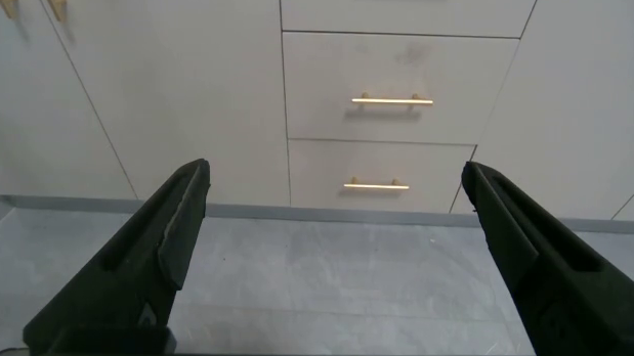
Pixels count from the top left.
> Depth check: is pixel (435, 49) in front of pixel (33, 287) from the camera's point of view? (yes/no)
yes
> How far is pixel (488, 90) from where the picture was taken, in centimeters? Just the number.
65.6
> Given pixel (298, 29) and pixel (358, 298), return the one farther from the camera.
pixel (358, 298)
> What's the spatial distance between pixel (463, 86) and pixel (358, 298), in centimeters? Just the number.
51.3
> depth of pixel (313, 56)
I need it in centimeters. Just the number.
61.8
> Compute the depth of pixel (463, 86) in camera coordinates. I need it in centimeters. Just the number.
65.2
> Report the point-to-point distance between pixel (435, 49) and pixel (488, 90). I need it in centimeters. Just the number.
14.5
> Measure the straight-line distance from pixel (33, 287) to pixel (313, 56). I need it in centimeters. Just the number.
84.0
